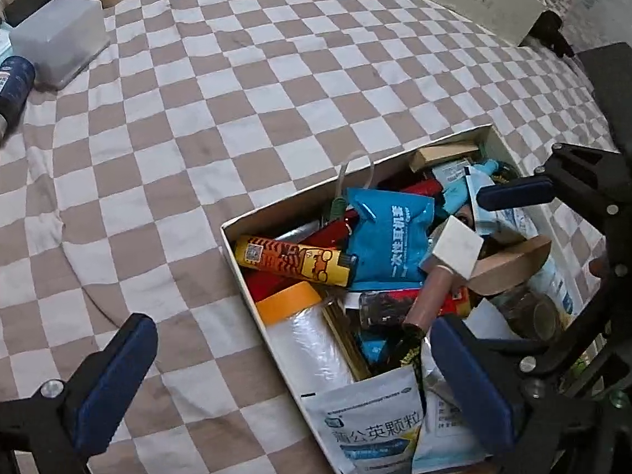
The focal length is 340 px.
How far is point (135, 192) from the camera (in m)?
0.257
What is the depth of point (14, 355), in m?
0.173
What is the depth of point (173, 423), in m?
0.183
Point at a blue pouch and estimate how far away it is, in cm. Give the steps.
Location: (391, 237)
Opposite edges: (390, 191), (390, 288)
Span in pixels = 288 − 191 = 97 px
Actual span ≈ 6.4 cm
Depth = focal length × actual span ÷ span in pixels = 340 × 6.4 ÷ 97 = 22.4 cm
